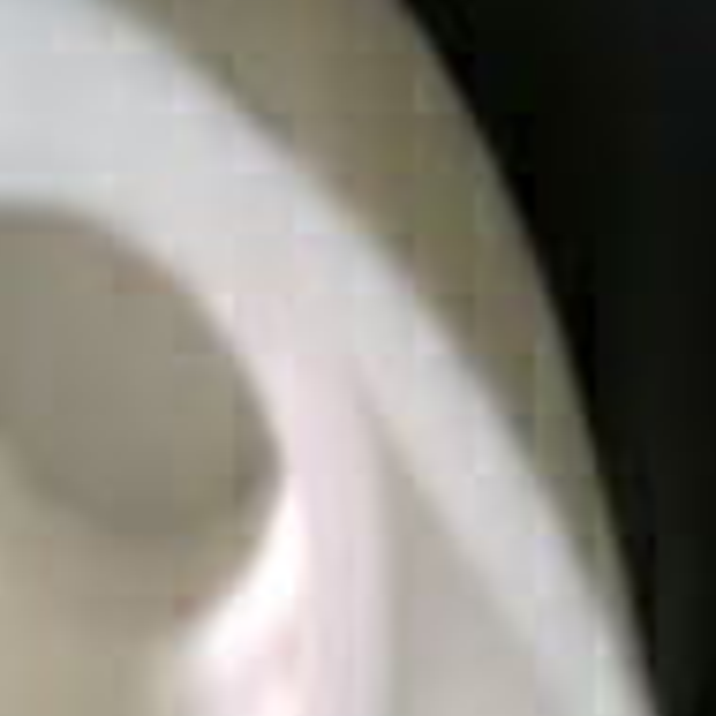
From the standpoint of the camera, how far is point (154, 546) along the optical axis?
0.080 meters

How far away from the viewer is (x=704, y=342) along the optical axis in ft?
0.280

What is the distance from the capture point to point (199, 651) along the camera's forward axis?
79mm

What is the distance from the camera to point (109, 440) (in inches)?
3.06

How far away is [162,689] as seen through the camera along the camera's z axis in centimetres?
8.0

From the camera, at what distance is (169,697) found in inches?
3.13

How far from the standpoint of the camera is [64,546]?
0.261ft

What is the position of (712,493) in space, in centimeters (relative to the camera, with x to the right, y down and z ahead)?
(2.7, 0.6, 8.8)

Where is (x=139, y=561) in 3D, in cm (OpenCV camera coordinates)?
(-1.4, 0.8, 8.0)

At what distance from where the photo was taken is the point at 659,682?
92 mm

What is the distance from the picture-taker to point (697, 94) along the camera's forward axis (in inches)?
3.19
